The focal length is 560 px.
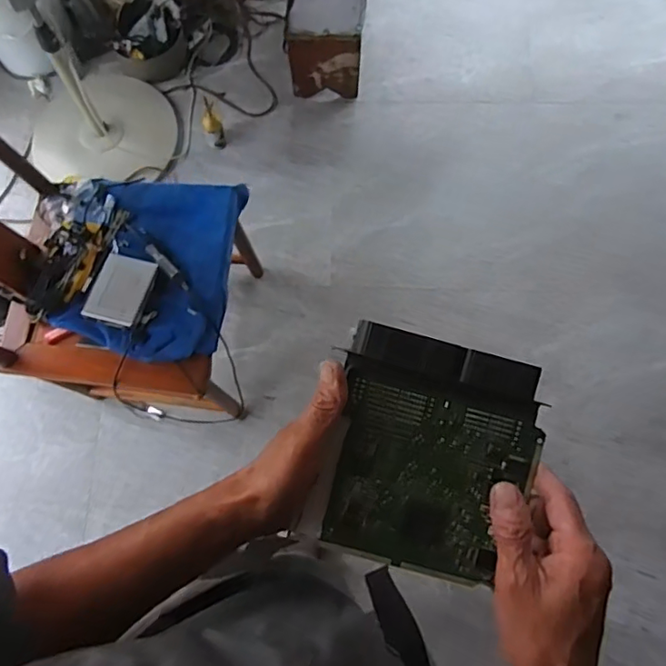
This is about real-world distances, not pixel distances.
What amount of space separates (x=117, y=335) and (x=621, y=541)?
4.045 ft

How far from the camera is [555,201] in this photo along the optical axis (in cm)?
160.9

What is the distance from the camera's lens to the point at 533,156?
162.7 cm

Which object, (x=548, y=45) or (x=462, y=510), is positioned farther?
(x=548, y=45)

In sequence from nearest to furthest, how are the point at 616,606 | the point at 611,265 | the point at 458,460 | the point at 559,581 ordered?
1. the point at 559,581
2. the point at 458,460
3. the point at 616,606
4. the point at 611,265

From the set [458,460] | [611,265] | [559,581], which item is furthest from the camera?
[611,265]

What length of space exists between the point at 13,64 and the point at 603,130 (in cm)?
172.8

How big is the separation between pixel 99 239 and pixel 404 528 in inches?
35.22

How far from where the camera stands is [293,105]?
1630mm

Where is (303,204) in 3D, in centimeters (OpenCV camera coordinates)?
(-8.9, -35.9, 155.2)

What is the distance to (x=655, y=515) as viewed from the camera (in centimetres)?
139.6

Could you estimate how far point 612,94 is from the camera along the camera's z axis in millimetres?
1660

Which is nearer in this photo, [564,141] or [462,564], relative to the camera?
[462,564]

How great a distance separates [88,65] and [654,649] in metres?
2.14

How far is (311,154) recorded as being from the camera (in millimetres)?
1590

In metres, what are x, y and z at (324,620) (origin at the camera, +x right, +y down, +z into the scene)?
(-0.007, 0.197, 0.392)

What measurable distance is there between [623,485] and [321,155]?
3.753ft

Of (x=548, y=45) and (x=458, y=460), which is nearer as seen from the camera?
(x=458, y=460)

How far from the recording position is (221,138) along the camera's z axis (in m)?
1.55

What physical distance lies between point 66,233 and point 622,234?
4.579 feet

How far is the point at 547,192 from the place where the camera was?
5.281ft

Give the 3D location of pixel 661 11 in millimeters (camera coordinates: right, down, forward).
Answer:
(958, -948, 1715)

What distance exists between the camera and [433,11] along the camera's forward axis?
5.543 feet
